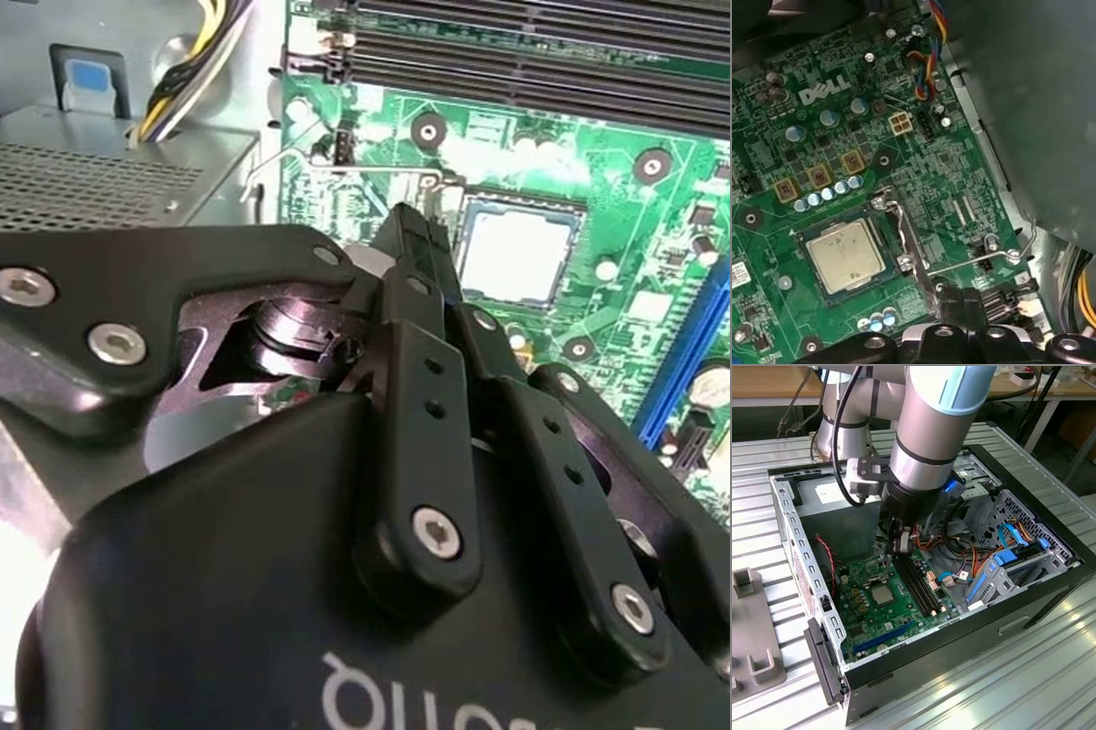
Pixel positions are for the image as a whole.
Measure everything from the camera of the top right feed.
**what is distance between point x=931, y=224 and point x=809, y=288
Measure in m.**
0.073 m

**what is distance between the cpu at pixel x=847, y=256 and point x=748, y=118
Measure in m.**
0.088 m

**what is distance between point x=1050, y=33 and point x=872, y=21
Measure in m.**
0.131 m

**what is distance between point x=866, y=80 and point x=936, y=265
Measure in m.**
0.106 m

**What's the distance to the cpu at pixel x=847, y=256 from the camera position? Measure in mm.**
221 mm

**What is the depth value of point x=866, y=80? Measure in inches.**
8.8 in

